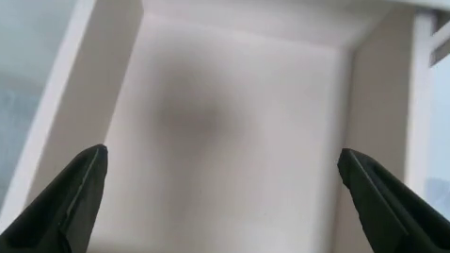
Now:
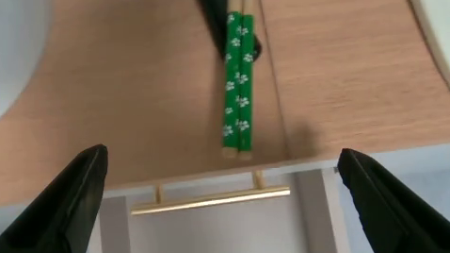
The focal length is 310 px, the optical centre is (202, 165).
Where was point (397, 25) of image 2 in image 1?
out of view
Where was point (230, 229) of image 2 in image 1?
[246, 124]
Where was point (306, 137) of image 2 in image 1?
out of view
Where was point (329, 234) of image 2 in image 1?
[393, 132]
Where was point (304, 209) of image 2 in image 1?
[351, 124]
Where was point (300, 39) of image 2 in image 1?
out of view
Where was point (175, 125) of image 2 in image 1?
out of view
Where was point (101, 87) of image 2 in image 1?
out of view
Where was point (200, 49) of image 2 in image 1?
out of view
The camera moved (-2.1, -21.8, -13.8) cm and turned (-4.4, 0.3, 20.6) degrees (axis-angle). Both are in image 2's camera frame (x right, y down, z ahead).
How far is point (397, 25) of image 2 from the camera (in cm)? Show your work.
Match in image 1: out of view, so can't triangulate
Depth ≈ 18.6 cm
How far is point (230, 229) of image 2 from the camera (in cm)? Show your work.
Match in image 1: (246, 124)
Lens distortion: small
Without the rotation = (246, 124) rotated by (4.4, -0.3, -20.6) degrees = (223, 87)
Disparity in y = 87 − 229 = -142 px
Pixels from centre = 87 − 165 = -78 px
Depth = (focal length × move down − pixels from centre × move ahead) ÷ disparity = (310 × (-21.8) − (-78) × (-13.8)) ÷ (-142) = (-6758 − 1076.4) ÷ (-142) = -7834.4 ÷ (-142) = 55.2 cm
